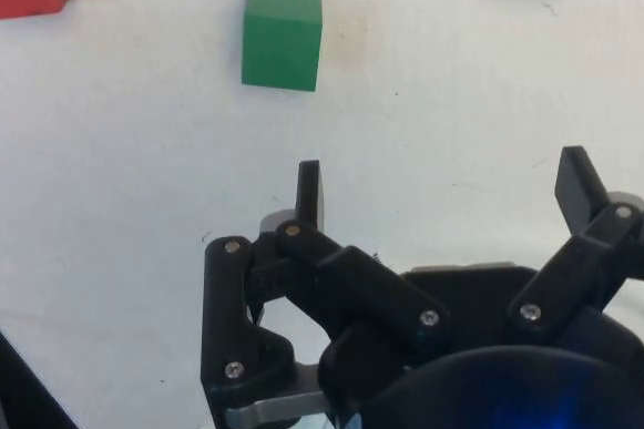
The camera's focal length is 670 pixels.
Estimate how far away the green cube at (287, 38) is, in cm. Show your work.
Actual size ≈ 4.9 cm
Edge pixels: (244, 34), (320, 41)
Size in pixels = sqrt((320 - 244)^2 + (41 - 34)^2) = 76 px
Depth = focal length * actual size / size in pixels = 670 * 4.9 / 76 = 43.2 cm
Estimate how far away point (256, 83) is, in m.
0.455
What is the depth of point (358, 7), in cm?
47.4
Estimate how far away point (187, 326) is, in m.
0.680
